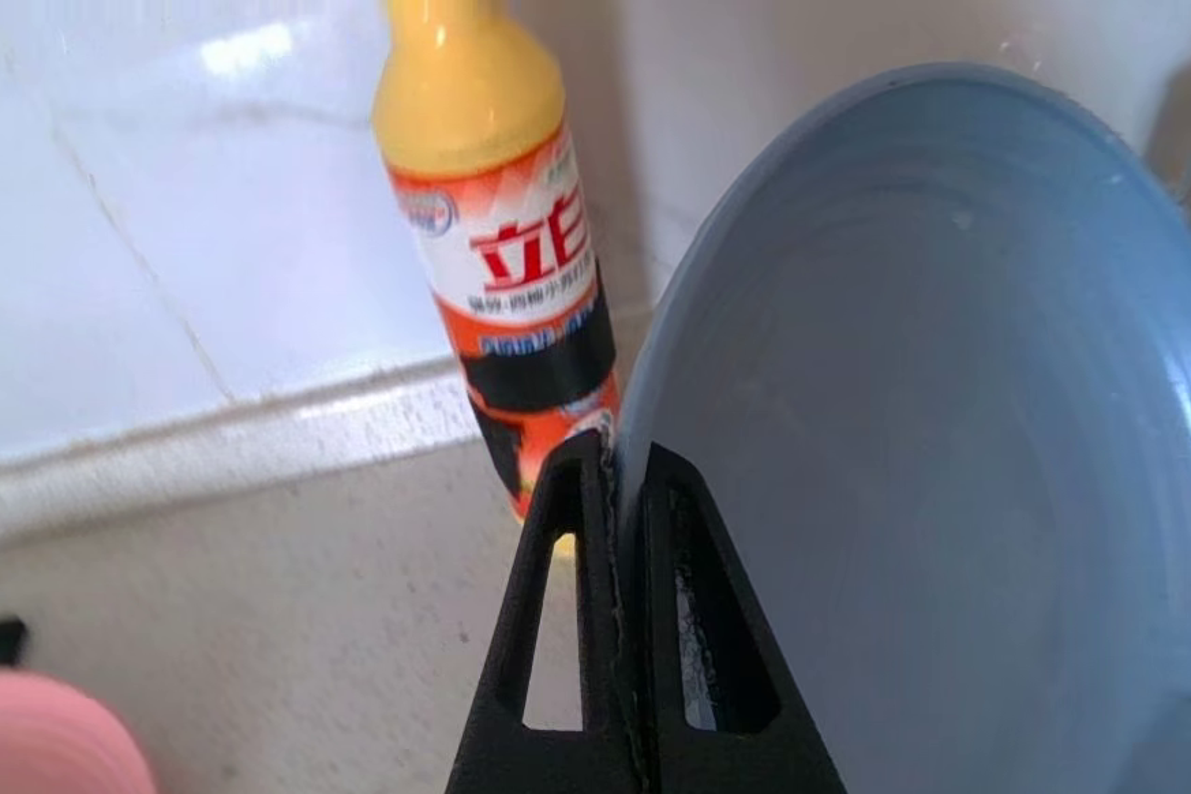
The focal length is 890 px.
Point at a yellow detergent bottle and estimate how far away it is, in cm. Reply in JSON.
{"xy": [469, 97], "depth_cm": 25.2}
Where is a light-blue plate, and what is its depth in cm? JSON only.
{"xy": [948, 386], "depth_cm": 18.9}
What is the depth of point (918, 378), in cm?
18.5
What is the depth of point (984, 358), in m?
0.191
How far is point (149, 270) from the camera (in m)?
0.371
